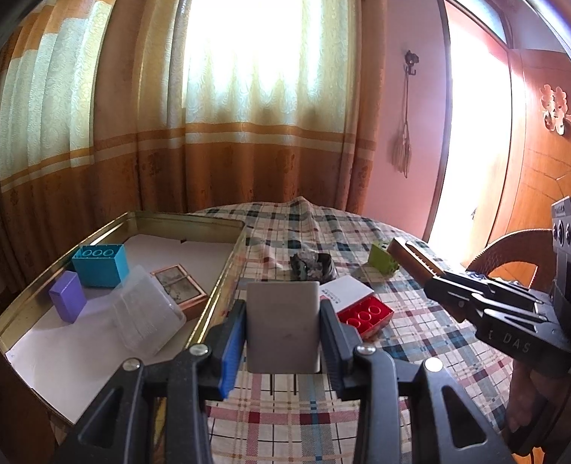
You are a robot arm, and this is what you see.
Given the point at [351, 376] and the point at [208, 157], the farther one from the lens is the point at [208, 157].
The depth of the point at [451, 285] minus the depth of the point at [315, 288] comes out to 3 centimetres.
Between the point at [253, 331] and the point at [329, 196], the one lying at greater depth is the point at [329, 196].
Seen from the camera, the point at [274, 245] lies at a depth of 36 centimetres.
